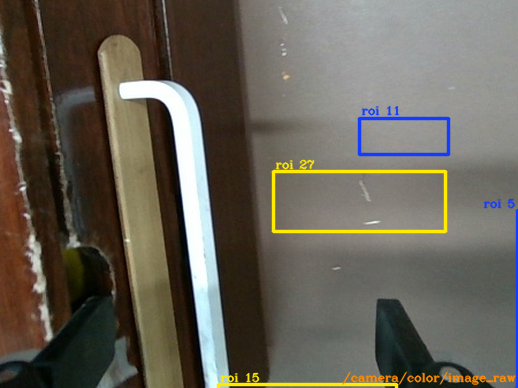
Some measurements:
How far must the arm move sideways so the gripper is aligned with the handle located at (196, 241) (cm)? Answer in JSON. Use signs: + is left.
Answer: {"left_cm": 2.3}
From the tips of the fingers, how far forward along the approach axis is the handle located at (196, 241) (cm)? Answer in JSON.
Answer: {"value_cm": 2.9}
